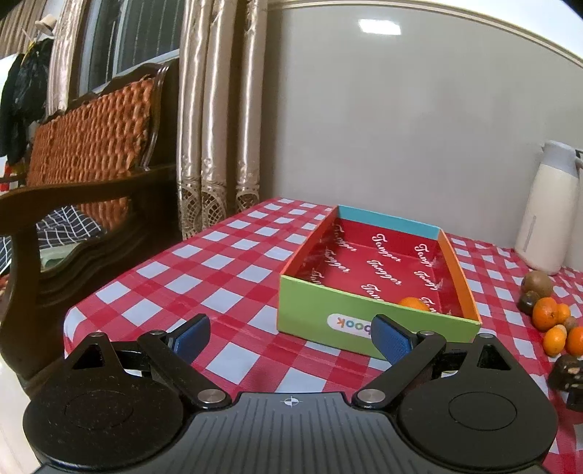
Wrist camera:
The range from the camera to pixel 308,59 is 548mm.
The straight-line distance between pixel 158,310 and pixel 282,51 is 661mm.
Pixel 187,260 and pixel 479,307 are 382mm apart.
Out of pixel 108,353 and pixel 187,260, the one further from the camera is pixel 187,260.
